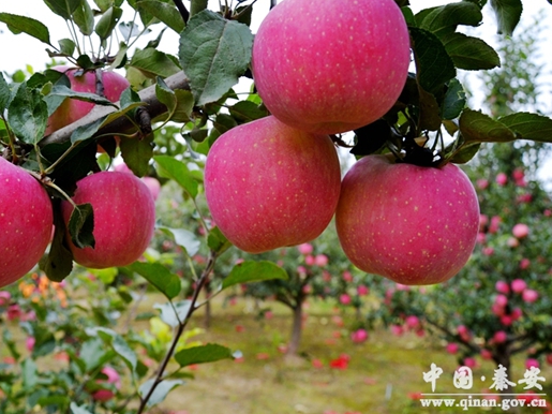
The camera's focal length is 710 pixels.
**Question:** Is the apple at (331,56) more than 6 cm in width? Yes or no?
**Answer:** Yes.

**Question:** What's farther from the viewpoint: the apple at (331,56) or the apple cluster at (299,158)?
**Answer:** The apple cluster.

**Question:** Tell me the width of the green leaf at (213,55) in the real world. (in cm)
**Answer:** 4.5 cm.

